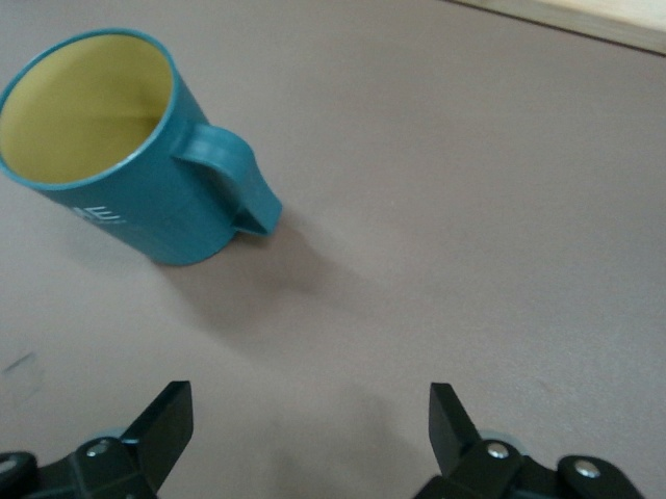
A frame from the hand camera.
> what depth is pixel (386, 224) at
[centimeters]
Approx. 23.2 centimeters.
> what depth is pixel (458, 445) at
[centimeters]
Approx. 11.4 centimeters.
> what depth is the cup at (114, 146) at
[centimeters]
Approx. 22.1 centimeters.
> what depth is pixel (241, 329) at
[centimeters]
Approx. 22.1 centimeters.
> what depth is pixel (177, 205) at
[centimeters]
Approx. 18.5 centimeters.
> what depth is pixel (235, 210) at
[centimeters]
Approx. 22.8 centimeters.
